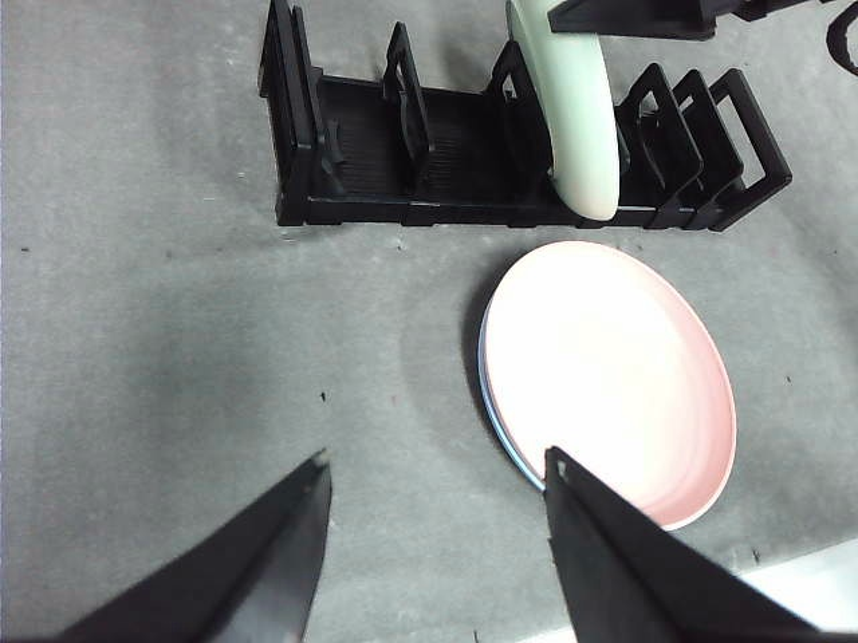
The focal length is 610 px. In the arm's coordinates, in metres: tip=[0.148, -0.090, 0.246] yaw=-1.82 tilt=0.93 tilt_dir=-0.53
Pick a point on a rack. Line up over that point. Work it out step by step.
Rack: at (363, 176)
Spot straight below the gripper: (285, 591)
Gap right in the image ≈ 0.019 m
Gap up in the image ≈ 0.266 m
Image right, in the arm's axes = (cos(yaw), sin(yaw)) = (cos(-1.82), sin(-1.82)) = (-0.247, -0.969)
Image up, in the arm's axes = (-sin(yaw), cos(yaw)) = (0.969, -0.247)
Move = gap right × image right + gap up × image up = 0.019 × (-0.247, -0.969) + 0.266 × (0.969, -0.247) = (0.253, -0.084) m
Goal = tip + move = (0.148, -0.090) + (0.253, -0.084) = (0.401, -0.174) m
Distance to move = √(0.253² + (-0.084)²) = 0.267 m
Lined up before moving (within 0.02 m)? 0.267 ≥ 0.02, so no
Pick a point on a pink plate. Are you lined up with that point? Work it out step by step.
Pink plate: at (611, 374)
Spot straight below the gripper: (285, 591)
Gap right in the image ≈ 0.214 m
Gap up in the image ≈ 0.149 m
Image right, in the arm's axes = (cos(yaw), sin(yaw)) = (cos(-1.82), sin(-1.82)) = (-0.247, -0.969)
Image up, in the arm's axes = (-sin(yaw), cos(yaw)) = (0.969, -0.247)
Move = gap right × image right + gap up × image up = 0.214 × (-0.247, -0.969) + 0.149 × (0.969, -0.247) = (0.092, -0.244) m
Goal = tip + move = (0.148, -0.090) + (0.092, -0.244) = (0.240, -0.334) m
Distance to move = √(0.092² + (-0.244)²) = 0.261 m
Lined up (within 0.02 m)? 0.261 ≥ 0.02, so no
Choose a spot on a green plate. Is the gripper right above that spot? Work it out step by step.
Green plate: at (570, 115)
Spot straight below the gripper: (285, 591)
Gap right in the image ≈ 0.114 m
Gap up in the image ≈ 0.242 m
Image right, in the arm's axes = (cos(yaw), sin(yaw)) = (cos(-1.82), sin(-1.82)) = (-0.247, -0.969)
Image up, in the arm's axes = (-sin(yaw), cos(yaw)) = (0.969, -0.247)
Move = gap right × image right + gap up × image up = 0.114 × (-0.247, -0.969) + 0.242 × (0.969, -0.247) = (0.206, -0.170) m
Goal = tip + move = (0.148, -0.090) + (0.206, -0.170) = (0.354, -0.260) m
Distance to move = √(0.206² + (-0.170)²) = 0.267 m
Lined up (within 0.02 m)? 0.267 ≥ 0.02, so no
